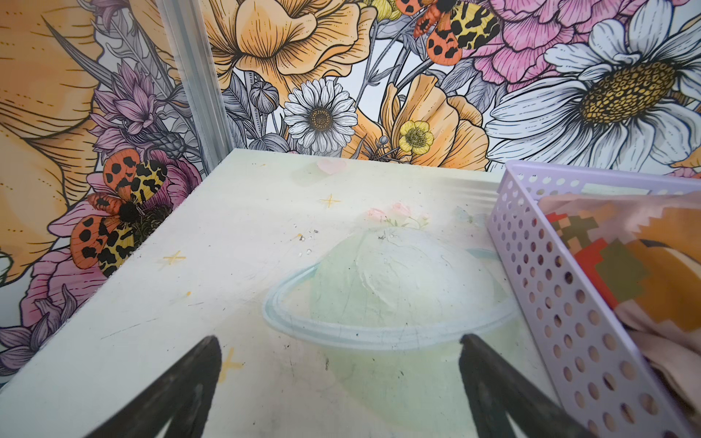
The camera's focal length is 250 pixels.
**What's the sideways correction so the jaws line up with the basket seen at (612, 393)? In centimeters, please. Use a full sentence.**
Relative to the jaws, the side-to-side position of the basket seen at (612, 393) is 15.4 cm to the right.

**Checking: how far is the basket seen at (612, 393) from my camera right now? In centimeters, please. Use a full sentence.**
The basket seen at (612, 393) has a depth from the camera of 14.0 cm.

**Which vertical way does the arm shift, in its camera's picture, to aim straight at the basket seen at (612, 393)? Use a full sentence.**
In the camera picture, the vertical way to aim at the basket seen at (612, 393) is down.

